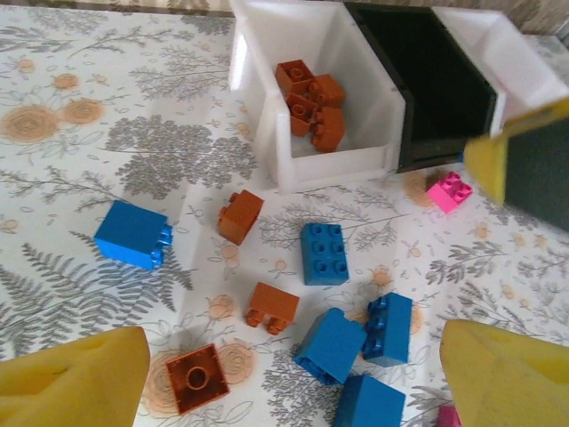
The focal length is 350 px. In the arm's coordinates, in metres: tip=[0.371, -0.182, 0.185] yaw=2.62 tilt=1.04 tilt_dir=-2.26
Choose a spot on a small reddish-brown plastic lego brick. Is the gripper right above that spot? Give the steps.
Small reddish-brown plastic lego brick: at (196, 375)
Spot straight below the gripper: (230, 391)
Error right in the image ≈ -0.021 m
Error up in the image ≈ 0.009 m
Image right, in the arm's axes = (cos(yaw), sin(yaw)) = (cos(2.62), sin(2.62)) = (-0.867, 0.498)
Image up, in the arm's axes = (-sin(yaw), cos(yaw)) = (-0.498, -0.867)
Move = error right * image right + error up * image up = -0.021 * (-0.867, 0.498) + 0.009 * (-0.498, -0.867) = (0.014, -0.018) m
Target = tip + move = (0.371, -0.182) + (0.014, -0.018) = (0.385, -0.200) m
Length of the move = sqrt(0.014^2 + (-0.018)^2) = 0.023 m
Lined up (within 0.02 m)? 0.023 >= 0.02, so no
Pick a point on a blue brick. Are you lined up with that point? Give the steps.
Blue brick: at (324, 262)
Spot straight below the gripper: (230, 391)
Error right in the image ≈ 0.066 m
Error up in the image ≈ 0.090 m
Image right, in the arm's axes = (cos(yaw), sin(yaw)) = (cos(2.62), sin(2.62)) = (-0.867, 0.498)
Image up, in the arm's axes = (-sin(yaw), cos(yaw)) = (-0.498, -0.867)
Move = error right * image right + error up * image up = 0.066 * (-0.867, 0.498) + 0.090 * (-0.498, -0.867) = (-0.102, -0.045) m
Target = tip + move = (0.371, -0.182) + (-0.102, -0.045) = (0.269, -0.227) m
Length of the move = sqrt((-0.102)^2 + (-0.045)^2) = 0.111 m
Lined up (within 0.02 m)? 0.111 >= 0.02, so no
